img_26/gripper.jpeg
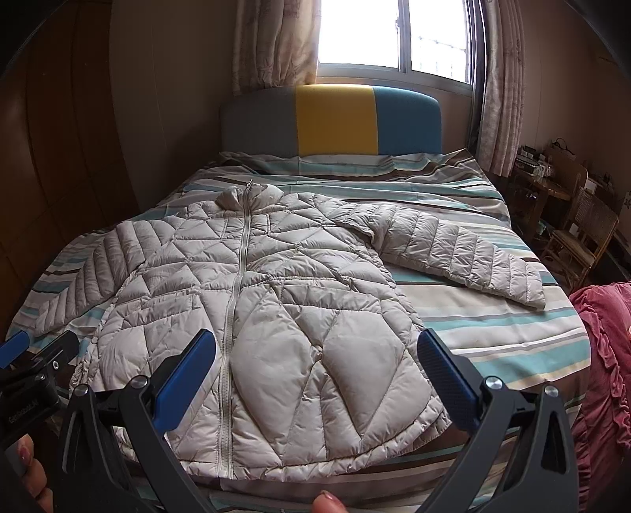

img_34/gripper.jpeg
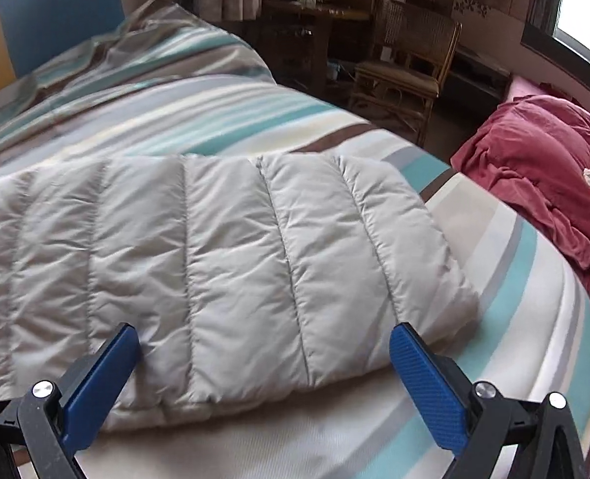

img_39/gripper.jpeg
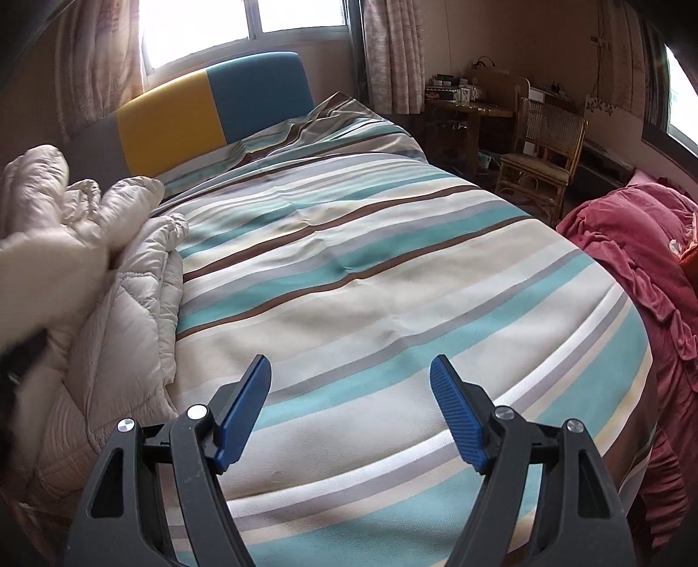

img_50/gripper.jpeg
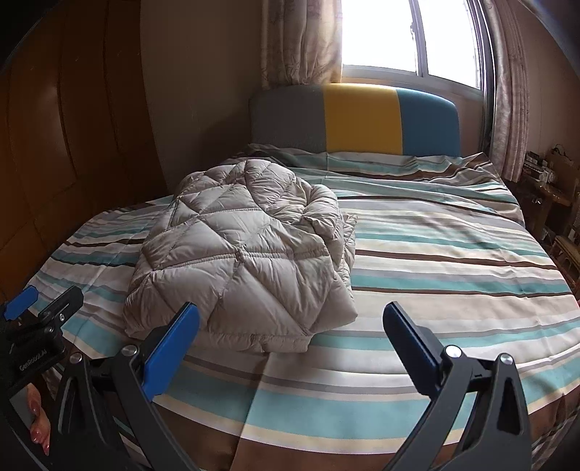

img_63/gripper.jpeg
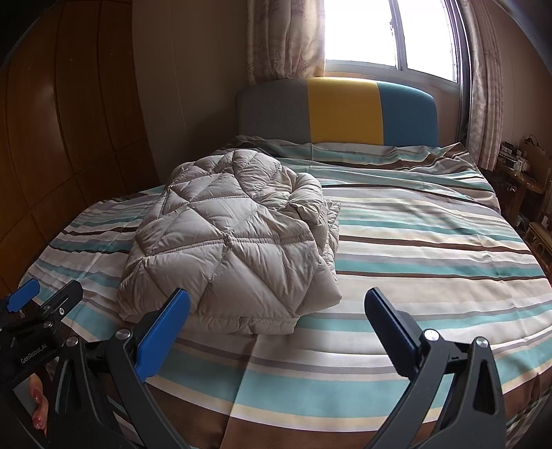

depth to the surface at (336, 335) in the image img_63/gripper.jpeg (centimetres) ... 22
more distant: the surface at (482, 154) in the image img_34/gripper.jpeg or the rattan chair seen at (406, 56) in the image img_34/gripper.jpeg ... rattan chair seen at (406, 56) in the image img_34/gripper.jpeg
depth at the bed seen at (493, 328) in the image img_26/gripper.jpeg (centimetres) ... 30
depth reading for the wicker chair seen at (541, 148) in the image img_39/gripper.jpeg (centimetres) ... 108
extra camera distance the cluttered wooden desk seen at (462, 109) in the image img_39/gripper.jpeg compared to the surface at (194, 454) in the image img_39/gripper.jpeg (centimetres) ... 94
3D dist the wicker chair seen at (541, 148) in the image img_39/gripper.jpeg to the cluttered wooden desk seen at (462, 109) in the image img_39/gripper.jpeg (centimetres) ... 57
